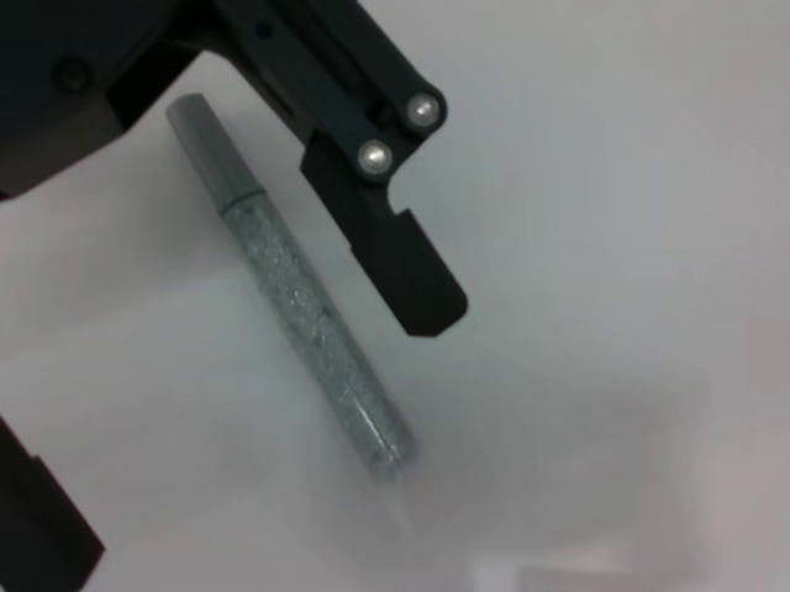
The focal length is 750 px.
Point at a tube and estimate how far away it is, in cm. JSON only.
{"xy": [296, 310], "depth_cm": 19.1}
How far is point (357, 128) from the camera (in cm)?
12.3
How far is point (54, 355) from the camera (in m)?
0.199
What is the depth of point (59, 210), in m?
0.206
